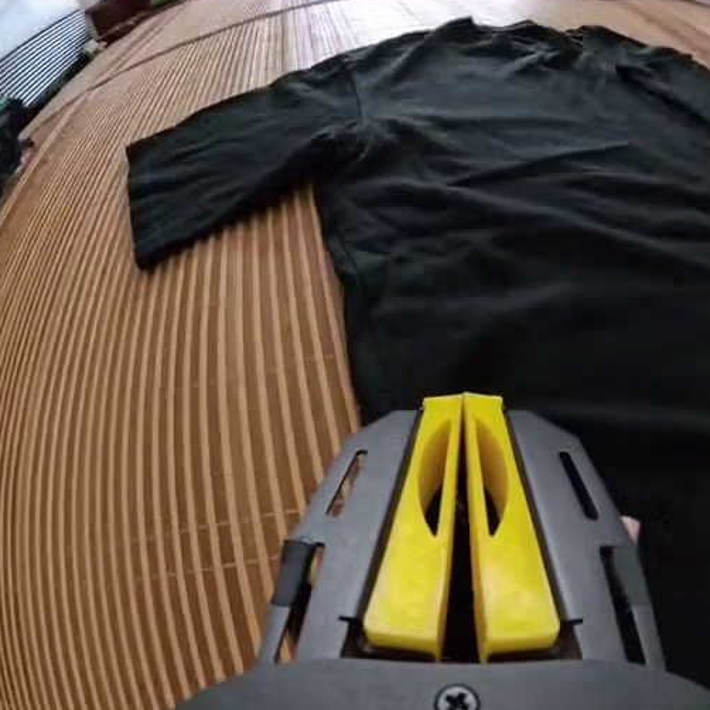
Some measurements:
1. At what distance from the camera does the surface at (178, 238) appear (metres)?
0.373 m
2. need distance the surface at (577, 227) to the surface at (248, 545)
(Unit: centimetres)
33.2 cm
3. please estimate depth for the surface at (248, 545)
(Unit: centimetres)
22.0 cm
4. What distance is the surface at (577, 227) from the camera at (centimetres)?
28.4 cm
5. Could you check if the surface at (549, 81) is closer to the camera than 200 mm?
No
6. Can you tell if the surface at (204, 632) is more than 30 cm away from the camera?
No
